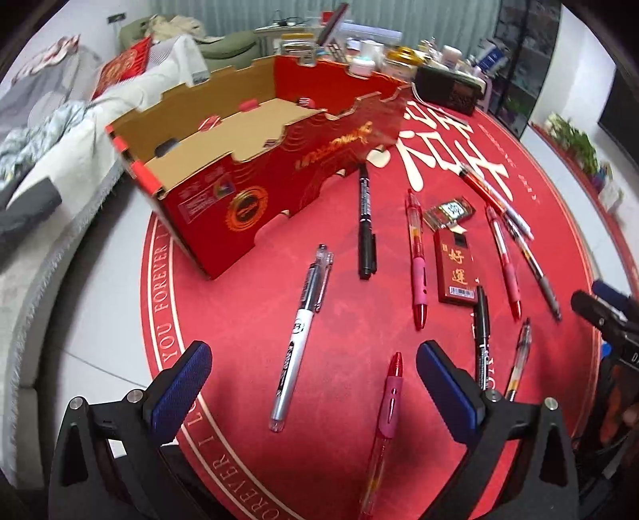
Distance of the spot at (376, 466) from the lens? 0.113 m
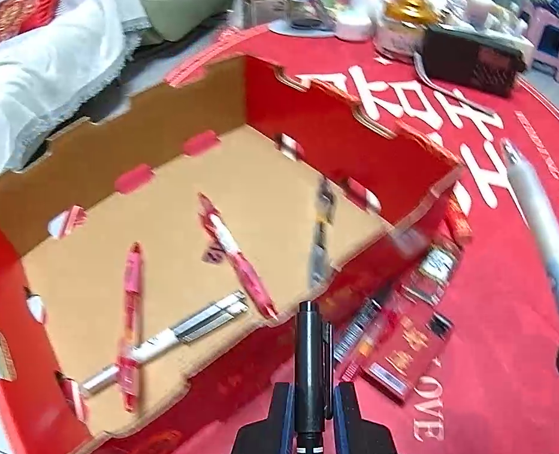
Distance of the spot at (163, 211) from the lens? 0.315 m
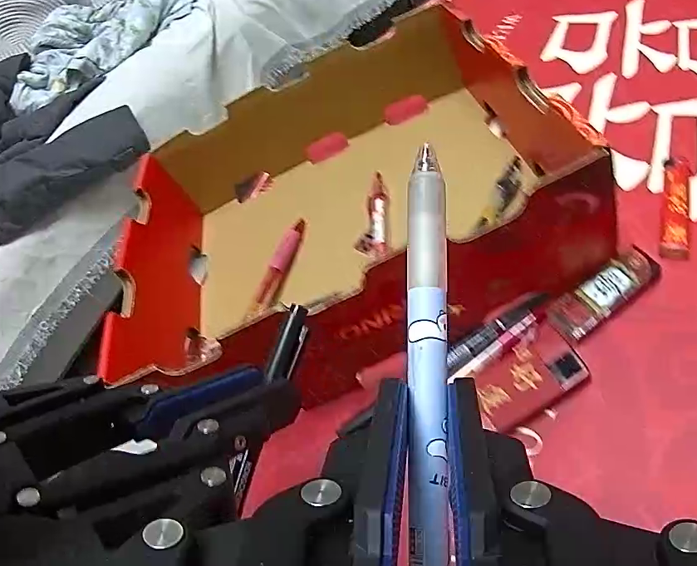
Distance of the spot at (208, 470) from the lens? 0.132 m
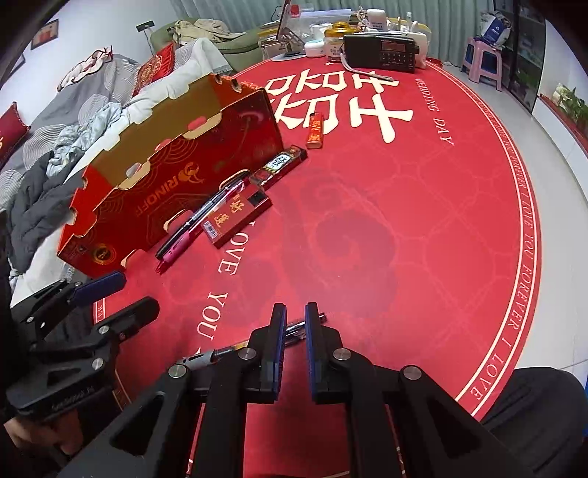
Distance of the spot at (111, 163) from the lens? 0.304 m
